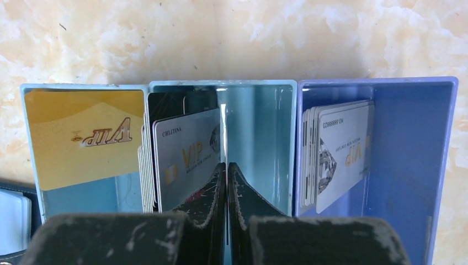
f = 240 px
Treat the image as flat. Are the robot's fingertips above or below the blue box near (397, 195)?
above
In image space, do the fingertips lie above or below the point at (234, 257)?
above
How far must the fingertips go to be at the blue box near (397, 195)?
around 11.1 cm
